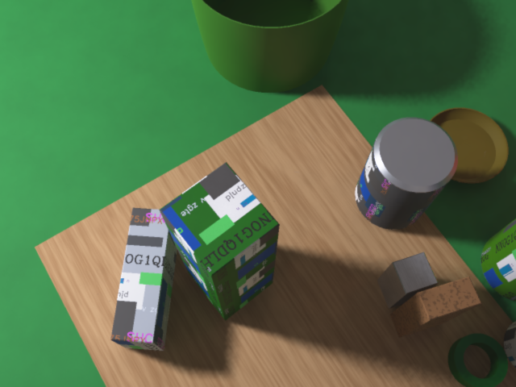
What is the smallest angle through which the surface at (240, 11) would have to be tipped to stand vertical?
Roughly 90 degrees
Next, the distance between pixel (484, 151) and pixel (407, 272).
Roughly 20.2 centimeters
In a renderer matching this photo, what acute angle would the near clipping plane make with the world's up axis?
Roughly 68 degrees
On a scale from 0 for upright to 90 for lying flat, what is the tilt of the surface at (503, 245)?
Roughly 0 degrees
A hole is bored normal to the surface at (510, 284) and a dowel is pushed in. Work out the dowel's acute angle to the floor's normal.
Roughly 90 degrees
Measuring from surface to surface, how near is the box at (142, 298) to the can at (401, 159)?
Roughly 18.6 centimeters
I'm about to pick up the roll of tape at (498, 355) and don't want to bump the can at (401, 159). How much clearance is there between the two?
Roughly 11.8 centimeters
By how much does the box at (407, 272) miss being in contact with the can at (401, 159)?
Roughly 4.2 centimeters
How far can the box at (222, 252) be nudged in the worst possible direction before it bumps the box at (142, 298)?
Roughly 1.4 centimeters
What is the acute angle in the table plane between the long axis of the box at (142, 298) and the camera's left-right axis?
Roughly 86 degrees
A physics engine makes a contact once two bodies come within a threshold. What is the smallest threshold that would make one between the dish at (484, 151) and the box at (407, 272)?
Roughly 10.9 centimeters
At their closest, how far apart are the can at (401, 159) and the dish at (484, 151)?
Roughly 1.9 centimeters
